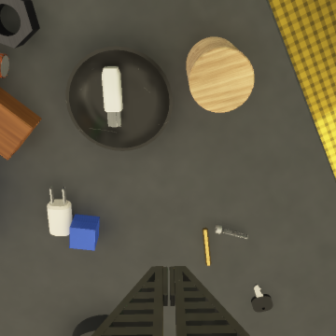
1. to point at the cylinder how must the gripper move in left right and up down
right by 1.5 inches, then up by 1.9 inches
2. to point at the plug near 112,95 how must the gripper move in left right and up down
left by 1.9 inches, then up by 0.8 inches
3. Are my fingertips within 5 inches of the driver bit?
no
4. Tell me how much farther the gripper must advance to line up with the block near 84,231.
~7.7 inches
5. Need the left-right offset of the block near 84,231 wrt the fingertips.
left by 3.4 inches
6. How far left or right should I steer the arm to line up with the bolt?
right by 2.7 inches
